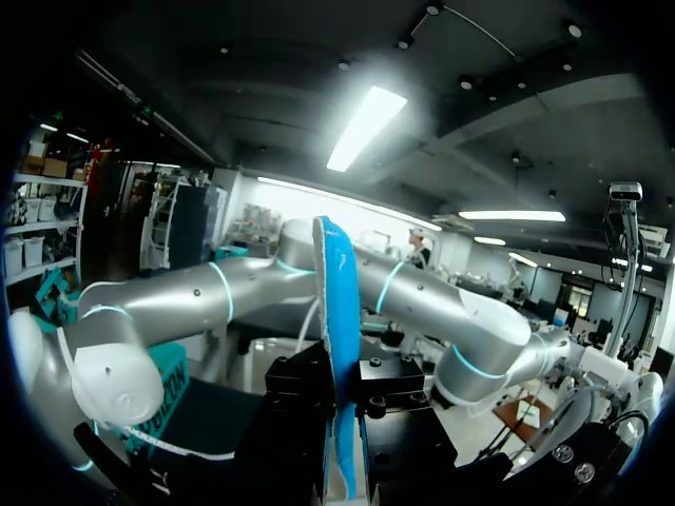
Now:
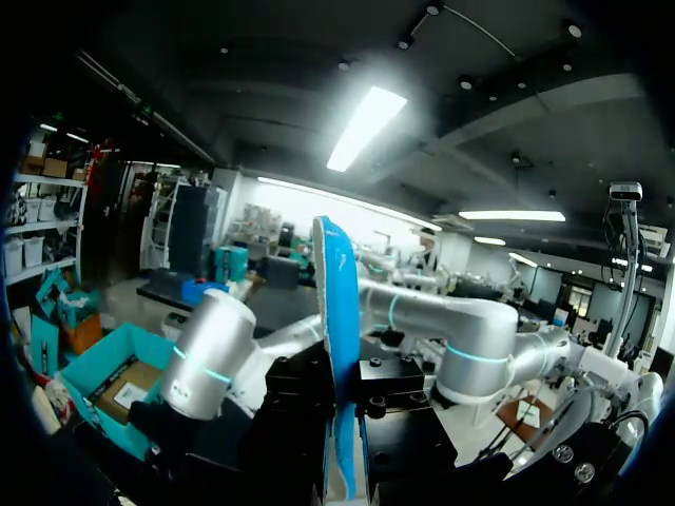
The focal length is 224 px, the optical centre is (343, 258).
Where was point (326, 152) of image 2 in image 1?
[326, 152]
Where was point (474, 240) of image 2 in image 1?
[474, 240]
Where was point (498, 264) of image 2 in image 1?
[498, 264]
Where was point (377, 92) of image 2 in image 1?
[377, 92]
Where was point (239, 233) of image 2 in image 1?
[239, 233]
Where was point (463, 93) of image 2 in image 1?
[463, 93]
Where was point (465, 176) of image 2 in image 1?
[465, 176]
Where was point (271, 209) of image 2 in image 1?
[271, 209]
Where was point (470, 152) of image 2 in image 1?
[470, 152]
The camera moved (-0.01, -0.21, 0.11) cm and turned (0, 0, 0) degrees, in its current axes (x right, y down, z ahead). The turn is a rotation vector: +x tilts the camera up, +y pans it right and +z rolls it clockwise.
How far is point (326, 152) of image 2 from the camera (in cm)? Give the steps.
In image 1: (326, 152)
Lens distortion: too large to triangulate
Depth by eye: about 393.9 cm
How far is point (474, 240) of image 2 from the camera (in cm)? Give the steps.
In image 1: (474, 240)
Lens distortion: too large to triangulate
Depth by eye: about 524.4 cm
